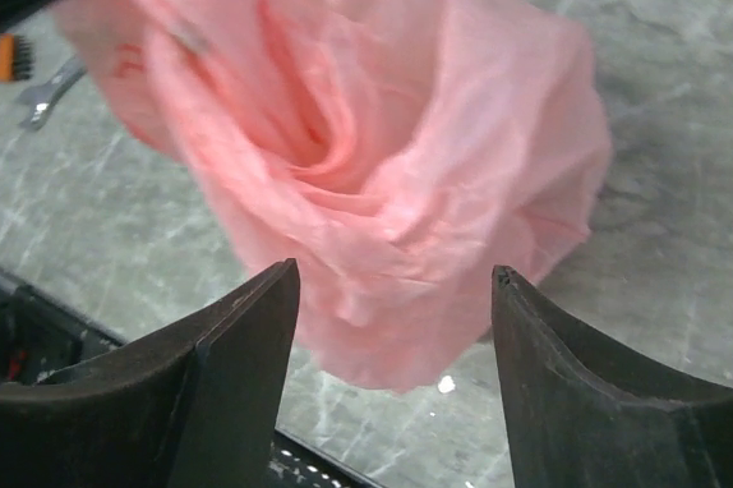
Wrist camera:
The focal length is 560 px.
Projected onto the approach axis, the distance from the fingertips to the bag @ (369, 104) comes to 6 cm.
